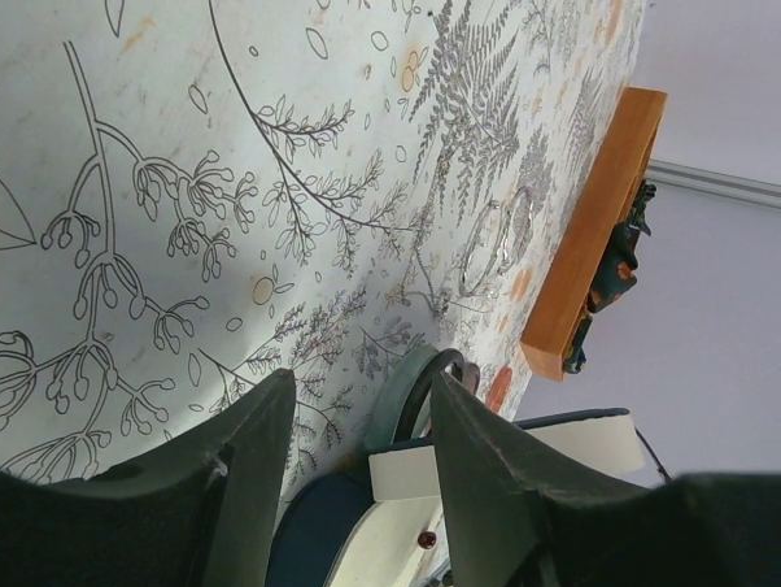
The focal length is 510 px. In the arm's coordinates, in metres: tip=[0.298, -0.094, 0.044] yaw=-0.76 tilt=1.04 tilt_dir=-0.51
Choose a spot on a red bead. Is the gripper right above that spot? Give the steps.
Red bead: at (427, 544)
Going straight down, the gripper lands at: (267, 342)
Gap right in the picture ≈ 0.071 m
Gap up in the picture ≈ -0.204 m
Picture right, in the arm's axes = (cos(yaw), sin(yaw)) = (cos(-0.76), sin(-0.76)) = (0.725, -0.689)
Picture up, in the arm's axes = (-sin(yaw), cos(yaw)) = (0.689, 0.725)
Move = gap right × picture right + gap up × picture up = 0.071 × (0.725, -0.689) + (-0.204) × (0.689, 0.725) = (-0.089, -0.197) m
Goal = tip + move = (0.298, -0.094) + (-0.089, -0.197) = (0.209, -0.291) m
Length of the move = √((-0.089)² + (-0.197)²) = 0.216 m
Lined up (within 0.02 m)? 0.216 ≥ 0.02, so no
